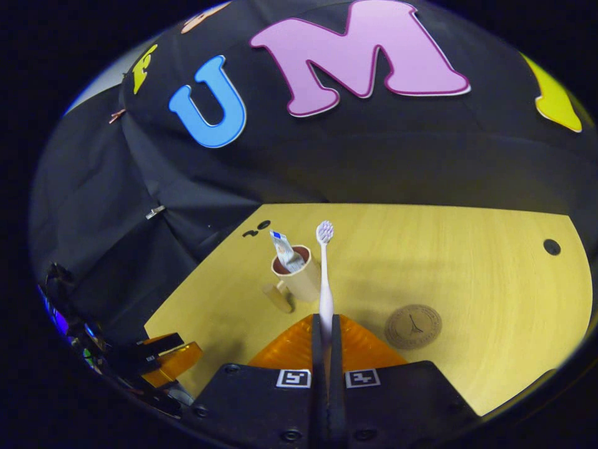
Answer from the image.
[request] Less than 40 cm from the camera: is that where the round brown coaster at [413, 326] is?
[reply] yep
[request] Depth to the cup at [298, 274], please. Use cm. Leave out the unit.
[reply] 29.5
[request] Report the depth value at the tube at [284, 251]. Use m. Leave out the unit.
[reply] 0.303
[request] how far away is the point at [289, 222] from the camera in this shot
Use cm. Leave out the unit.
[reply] 60.5
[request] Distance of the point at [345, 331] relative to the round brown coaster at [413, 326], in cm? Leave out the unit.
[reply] 20.4
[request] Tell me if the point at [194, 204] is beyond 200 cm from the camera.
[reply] nope
